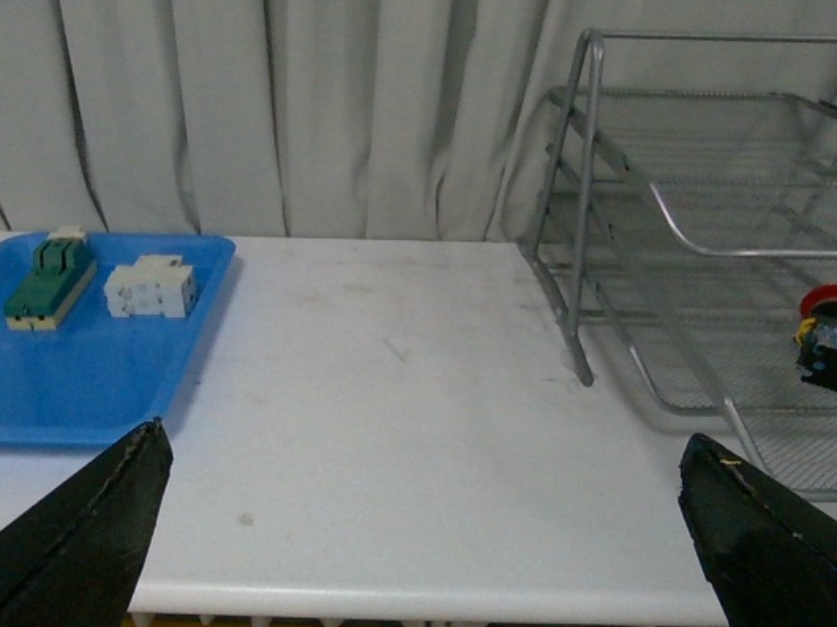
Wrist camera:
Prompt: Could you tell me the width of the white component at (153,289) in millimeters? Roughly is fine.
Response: 84 millimeters

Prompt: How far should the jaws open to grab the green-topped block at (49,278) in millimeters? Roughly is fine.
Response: 55 millimeters

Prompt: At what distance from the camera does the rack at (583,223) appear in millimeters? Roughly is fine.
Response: 531 millimeters

